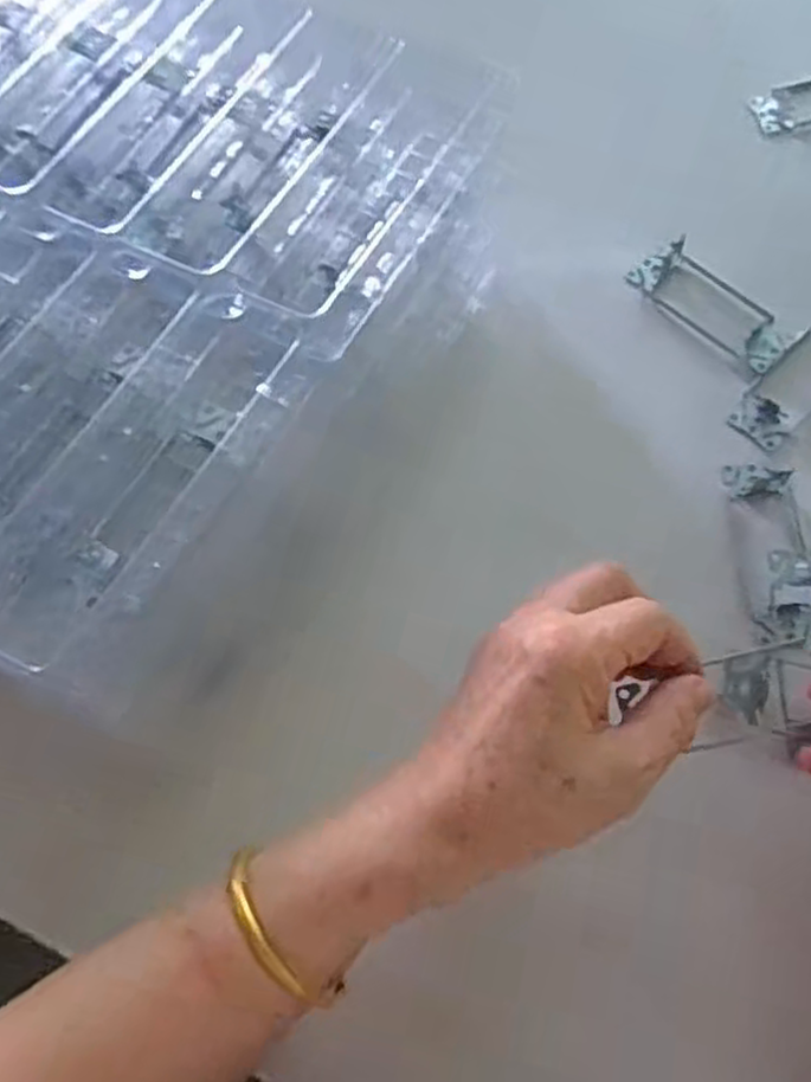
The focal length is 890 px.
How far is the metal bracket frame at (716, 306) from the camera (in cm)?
52.4
